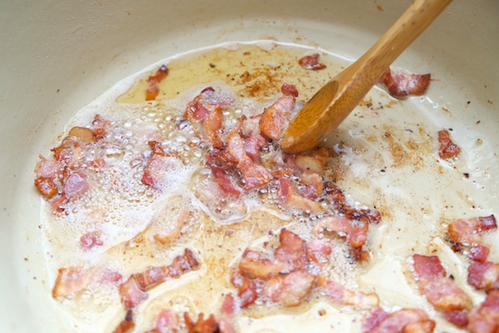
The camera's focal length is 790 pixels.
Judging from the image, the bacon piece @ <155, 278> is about 4 cm long.
